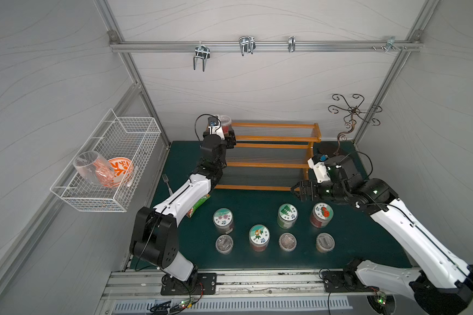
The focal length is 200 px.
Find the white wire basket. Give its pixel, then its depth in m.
(102, 176), 0.567 m
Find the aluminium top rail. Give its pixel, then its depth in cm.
(115, 46), 79.0 cm
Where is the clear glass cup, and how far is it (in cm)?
(90, 165), 49.2 cm
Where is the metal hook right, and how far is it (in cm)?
(391, 44), 78.9 cm
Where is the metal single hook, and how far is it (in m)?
(291, 45), 0.808 m
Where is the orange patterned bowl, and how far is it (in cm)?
(123, 168), 69.1 cm
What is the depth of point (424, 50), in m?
0.80
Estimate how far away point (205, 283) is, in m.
0.75
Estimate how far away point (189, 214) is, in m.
0.91
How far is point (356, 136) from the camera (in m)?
1.24
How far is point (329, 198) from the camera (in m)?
0.58
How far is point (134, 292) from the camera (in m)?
0.73
